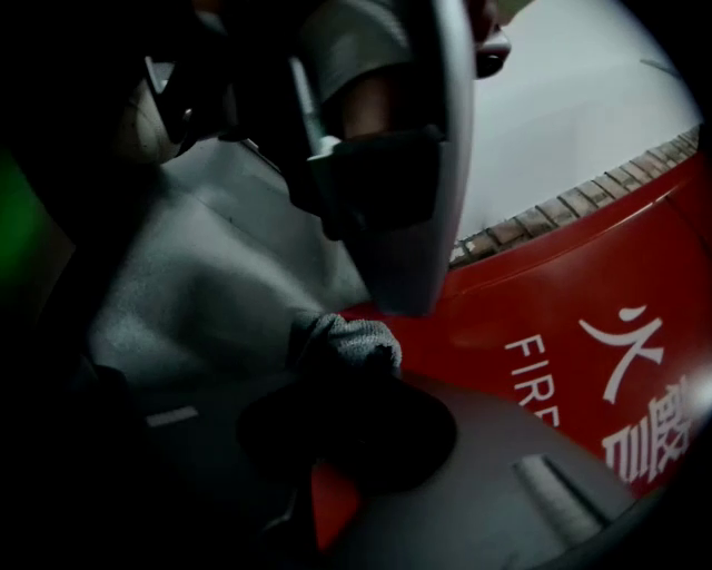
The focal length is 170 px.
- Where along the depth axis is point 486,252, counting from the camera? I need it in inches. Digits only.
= 10.9
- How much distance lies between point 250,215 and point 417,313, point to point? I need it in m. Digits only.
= 0.212
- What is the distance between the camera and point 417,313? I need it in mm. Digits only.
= 83
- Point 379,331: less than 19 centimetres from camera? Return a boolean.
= True
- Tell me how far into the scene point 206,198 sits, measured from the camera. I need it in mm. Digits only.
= 144
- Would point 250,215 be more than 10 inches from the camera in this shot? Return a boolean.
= False
